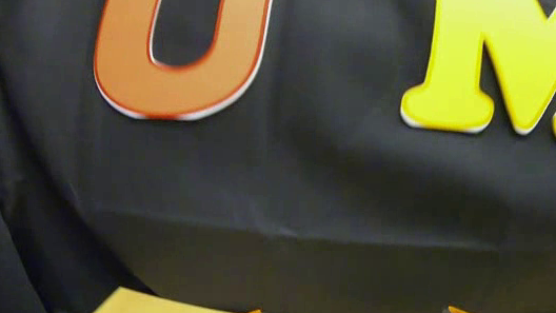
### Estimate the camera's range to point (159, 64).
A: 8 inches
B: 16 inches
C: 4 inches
B

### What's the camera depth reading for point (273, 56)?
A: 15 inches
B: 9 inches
A

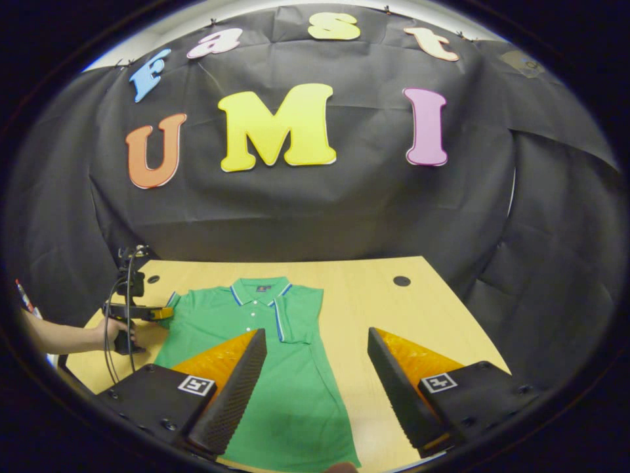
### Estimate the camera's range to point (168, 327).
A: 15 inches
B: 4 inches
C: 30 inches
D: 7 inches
A

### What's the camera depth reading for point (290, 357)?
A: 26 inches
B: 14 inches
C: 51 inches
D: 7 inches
B

